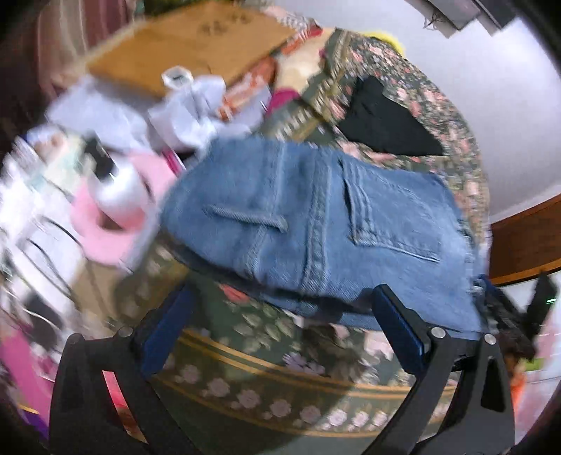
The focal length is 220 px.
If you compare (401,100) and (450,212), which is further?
(401,100)

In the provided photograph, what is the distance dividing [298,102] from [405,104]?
455 mm

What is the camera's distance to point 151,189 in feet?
0.90

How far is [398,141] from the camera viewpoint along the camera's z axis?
39.4 cm

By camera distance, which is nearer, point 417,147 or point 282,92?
point 282,92

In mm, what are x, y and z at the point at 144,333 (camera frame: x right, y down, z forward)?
(-51, 40, 62)

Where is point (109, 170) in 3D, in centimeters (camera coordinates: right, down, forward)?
(-19.1, -6.2, 17.6)

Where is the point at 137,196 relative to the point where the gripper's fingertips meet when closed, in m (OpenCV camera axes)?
(-0.183, -0.072, 0.098)

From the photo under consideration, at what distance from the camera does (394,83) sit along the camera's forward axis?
1.634ft

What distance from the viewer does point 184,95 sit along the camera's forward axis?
24.0 centimetres

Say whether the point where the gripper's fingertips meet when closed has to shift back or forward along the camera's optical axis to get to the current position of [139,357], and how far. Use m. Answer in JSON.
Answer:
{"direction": "back", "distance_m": 0.079}

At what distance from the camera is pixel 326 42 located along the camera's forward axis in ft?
1.51

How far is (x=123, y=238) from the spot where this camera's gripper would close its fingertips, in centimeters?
25.9

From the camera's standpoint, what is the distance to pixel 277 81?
328 millimetres

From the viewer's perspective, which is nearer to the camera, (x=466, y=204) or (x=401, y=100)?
(x=466, y=204)

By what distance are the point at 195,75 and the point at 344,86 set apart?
33.2 centimetres

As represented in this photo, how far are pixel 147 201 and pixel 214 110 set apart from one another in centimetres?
18.3

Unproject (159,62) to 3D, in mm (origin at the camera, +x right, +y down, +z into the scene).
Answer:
(-232, -309, 268)

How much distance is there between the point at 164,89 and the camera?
258 mm

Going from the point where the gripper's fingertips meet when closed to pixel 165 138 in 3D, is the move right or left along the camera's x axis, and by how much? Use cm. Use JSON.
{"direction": "left", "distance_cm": 17.3}

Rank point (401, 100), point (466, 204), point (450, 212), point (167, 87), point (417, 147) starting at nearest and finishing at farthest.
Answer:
point (450, 212) < point (167, 87) < point (417, 147) < point (466, 204) < point (401, 100)

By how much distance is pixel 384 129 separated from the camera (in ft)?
1.33

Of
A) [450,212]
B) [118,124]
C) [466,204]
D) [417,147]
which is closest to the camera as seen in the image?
[450,212]

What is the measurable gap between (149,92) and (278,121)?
9.15 inches

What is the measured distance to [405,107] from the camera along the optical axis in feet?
1.57

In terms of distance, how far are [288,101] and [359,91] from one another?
245mm

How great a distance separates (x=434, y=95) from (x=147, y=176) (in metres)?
0.93
